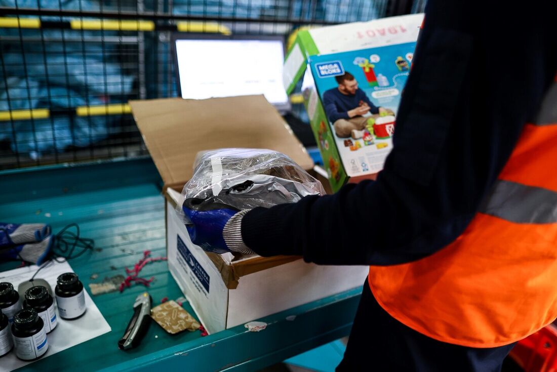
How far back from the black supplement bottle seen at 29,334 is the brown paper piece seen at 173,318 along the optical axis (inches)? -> 6.7
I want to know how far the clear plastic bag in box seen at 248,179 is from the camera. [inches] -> 43.0
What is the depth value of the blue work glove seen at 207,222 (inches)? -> 38.6
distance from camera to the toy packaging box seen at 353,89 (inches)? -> 52.5
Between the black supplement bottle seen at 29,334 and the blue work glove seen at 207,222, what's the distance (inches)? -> 15.0
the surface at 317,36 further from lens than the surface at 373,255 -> Yep
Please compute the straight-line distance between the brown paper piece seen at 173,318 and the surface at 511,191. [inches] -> 27.6
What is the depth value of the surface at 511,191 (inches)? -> 33.5
